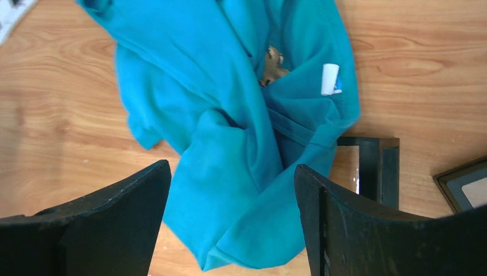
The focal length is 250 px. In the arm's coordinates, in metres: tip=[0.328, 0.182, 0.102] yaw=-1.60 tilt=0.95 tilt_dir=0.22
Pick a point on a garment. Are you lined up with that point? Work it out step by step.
Garment: pixel (244, 129)
Going straight down, the gripper lands at: (250, 162)
Gap right in the picture ≈ -0.005 m
Gap up in the picture ≈ 0.024 m
Picture right, in the arm's axes = (cos(yaw), sin(yaw)) = (cos(-1.60), sin(-1.60)) = (-0.029, -1.000)
Picture up, in the arm's axes = (-sin(yaw), cos(yaw)) = (1.000, -0.029)
Move = gap right × picture right + gap up × picture up = -0.005 × (-0.029, -1.000) + 0.024 × (1.000, -0.029) = (0.024, 0.004) m
Target = tip + move = (0.328, 0.182) + (0.024, 0.004) = (0.352, 0.186) m
Length of the move = √(0.024² + 0.004²) = 0.024 m
Lined up (within 0.02 m)? 0.024 ≥ 0.02, so no
